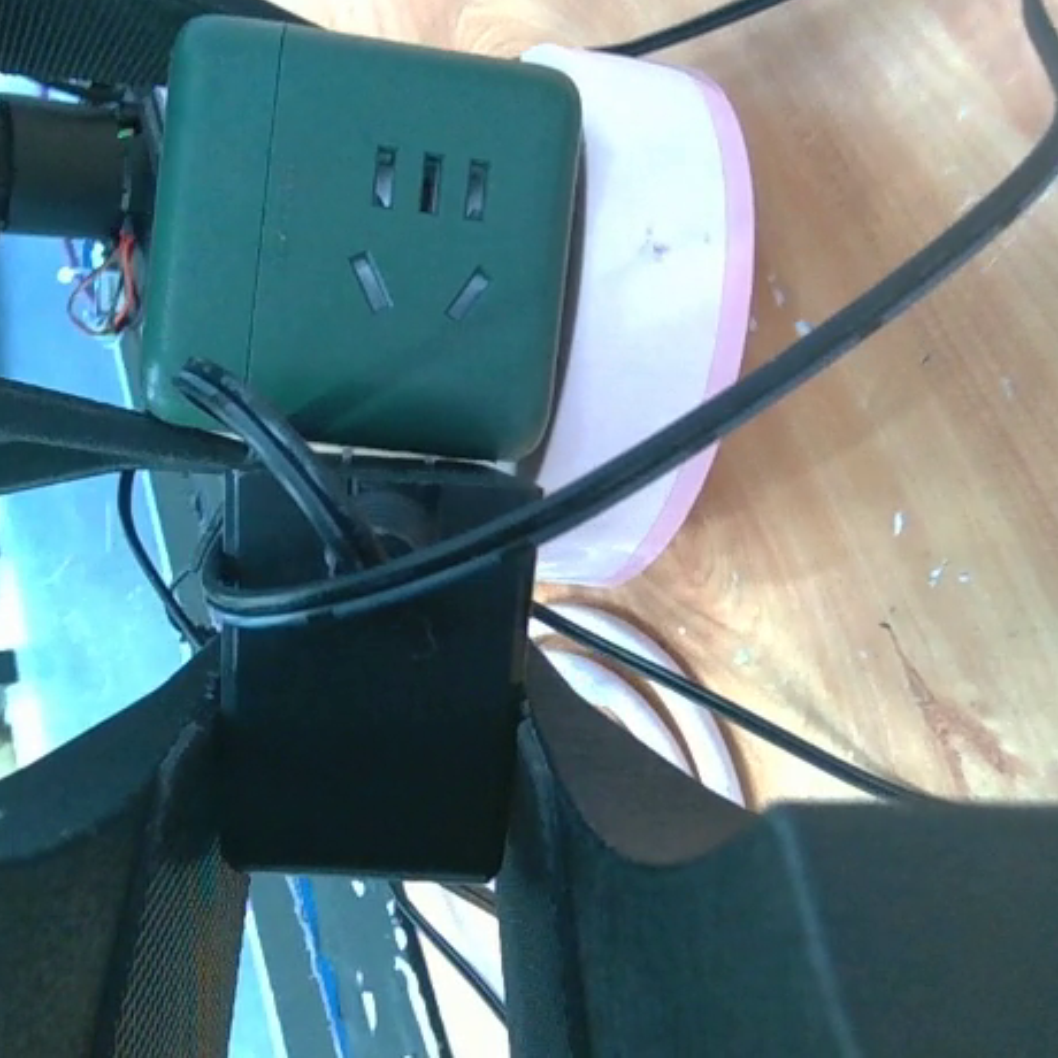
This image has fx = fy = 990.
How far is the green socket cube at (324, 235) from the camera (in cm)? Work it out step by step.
True size ≈ 5.5 cm
Edges: (154, 214), (567, 267)
Apparent size = √((567 − 154)² + (267 − 214)²) = 416 px
Distance from the camera = focal length × true size ÷ apparent size = 990 × 5.5 ÷ 416 = 13.1 cm
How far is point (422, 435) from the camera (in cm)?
13.6
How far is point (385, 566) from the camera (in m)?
0.098
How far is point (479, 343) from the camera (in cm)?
13.4
